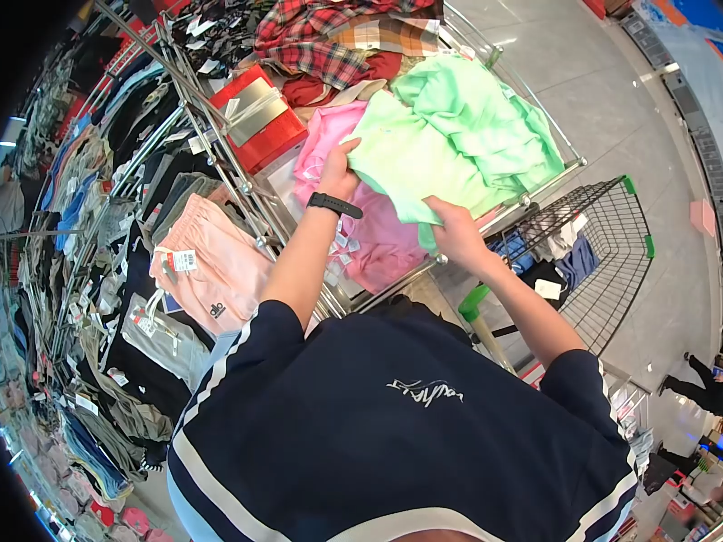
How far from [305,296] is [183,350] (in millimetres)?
528

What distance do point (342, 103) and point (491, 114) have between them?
38.0cm

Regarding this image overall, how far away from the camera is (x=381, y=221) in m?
0.63

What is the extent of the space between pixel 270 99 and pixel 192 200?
0.30m

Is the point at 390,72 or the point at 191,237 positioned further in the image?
the point at 390,72

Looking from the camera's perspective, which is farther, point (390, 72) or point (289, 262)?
point (390, 72)

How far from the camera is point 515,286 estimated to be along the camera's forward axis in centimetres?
35.4

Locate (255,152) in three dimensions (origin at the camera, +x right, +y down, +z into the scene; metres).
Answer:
(-0.257, -0.281, 0.580)

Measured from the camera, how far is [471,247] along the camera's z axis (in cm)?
36.9

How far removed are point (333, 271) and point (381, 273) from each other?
12.0cm

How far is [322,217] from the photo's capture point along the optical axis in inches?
16.80

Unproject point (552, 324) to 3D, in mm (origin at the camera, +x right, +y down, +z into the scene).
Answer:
(270, 73, 321)

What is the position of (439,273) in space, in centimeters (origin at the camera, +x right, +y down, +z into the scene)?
(49.6, 1.2, 171.8)

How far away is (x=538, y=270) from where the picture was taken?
3.038 ft

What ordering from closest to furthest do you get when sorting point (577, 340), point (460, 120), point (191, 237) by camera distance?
point (577, 340) < point (191, 237) < point (460, 120)

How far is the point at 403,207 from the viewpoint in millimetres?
407

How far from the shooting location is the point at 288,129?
0.57m

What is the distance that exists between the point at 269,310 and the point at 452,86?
24.69 inches

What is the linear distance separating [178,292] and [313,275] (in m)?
0.40

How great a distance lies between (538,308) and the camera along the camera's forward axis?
0.34 m

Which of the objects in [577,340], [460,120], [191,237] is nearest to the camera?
[577,340]

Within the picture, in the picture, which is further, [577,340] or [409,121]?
[409,121]

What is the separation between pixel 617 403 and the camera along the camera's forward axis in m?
0.76
